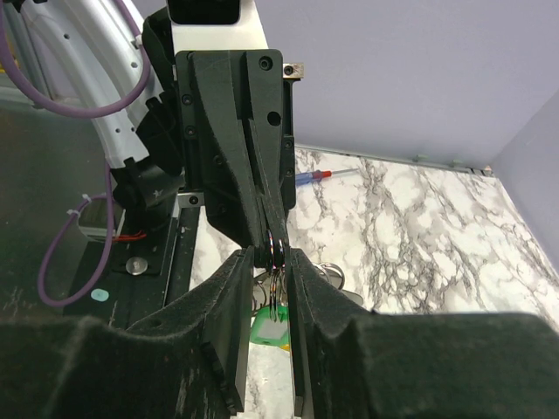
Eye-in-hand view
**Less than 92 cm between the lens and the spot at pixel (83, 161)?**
Yes

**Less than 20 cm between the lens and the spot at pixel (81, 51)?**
No

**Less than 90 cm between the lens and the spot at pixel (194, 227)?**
Yes

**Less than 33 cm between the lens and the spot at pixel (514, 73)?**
No

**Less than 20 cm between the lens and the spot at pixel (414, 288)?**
No

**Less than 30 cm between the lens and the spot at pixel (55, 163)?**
No

